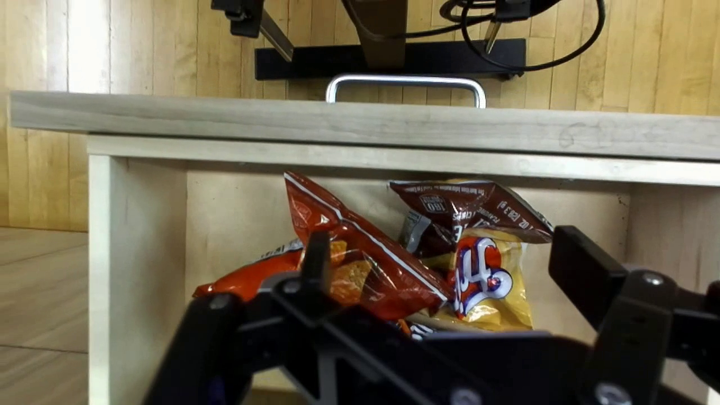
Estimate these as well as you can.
Question: I'm wondering how far the surface at <54, 171> is from the yellow bag at <501, 292>.
(a) 118.0 centimeters
(b) 172.3 centimeters
Answer: (a) 118.0 centimeters

Question: dist the dark brown bag at <494, 211> to the surface at <106, 262>?
(a) 11.8 centimeters
(b) 5.6 centimeters
(c) 2.6 centimeters
(d) 25.0 centimeters
Answer: (d) 25.0 centimeters

Question: How far does the red-orange bag at <388, 282> sit from the surface at <382, 280> in centimeters?
Answer: 0.4 centimeters

Question: Tell me how far into the scene the dark brown bag at <494, 211> sits, measured from the camera.
(a) 26.5 centimeters
(b) 17.5 centimeters
Answer: (a) 26.5 centimeters

